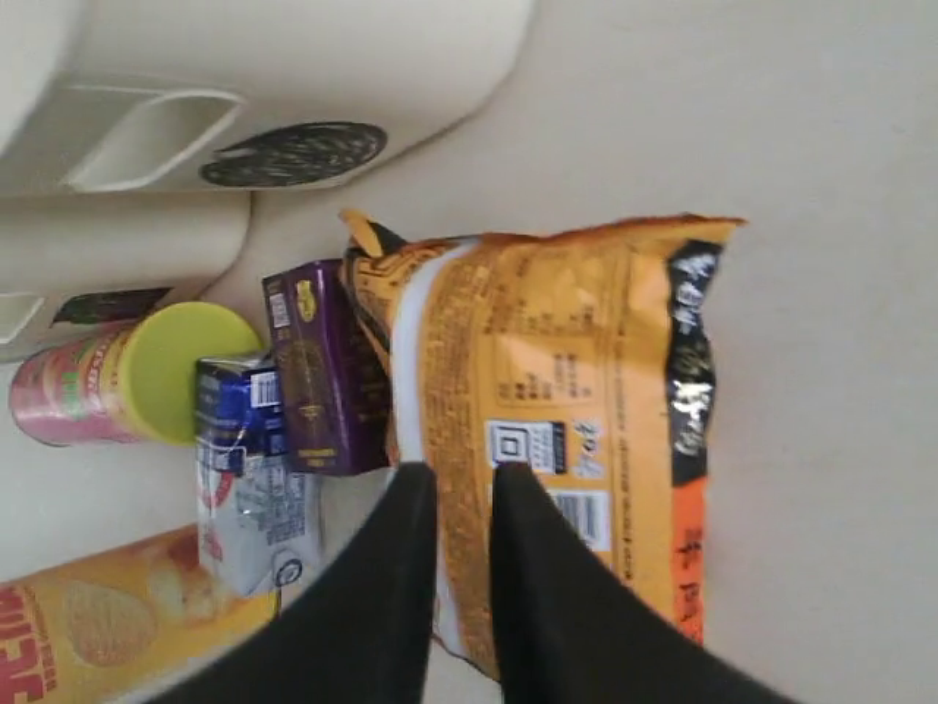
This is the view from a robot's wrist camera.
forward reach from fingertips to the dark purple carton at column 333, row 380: 0.158 m
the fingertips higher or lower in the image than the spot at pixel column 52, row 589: higher
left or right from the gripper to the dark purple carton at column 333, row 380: left
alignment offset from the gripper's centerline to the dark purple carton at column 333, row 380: left: 0.050 m, down: 0.050 m
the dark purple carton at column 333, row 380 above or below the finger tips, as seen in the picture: above
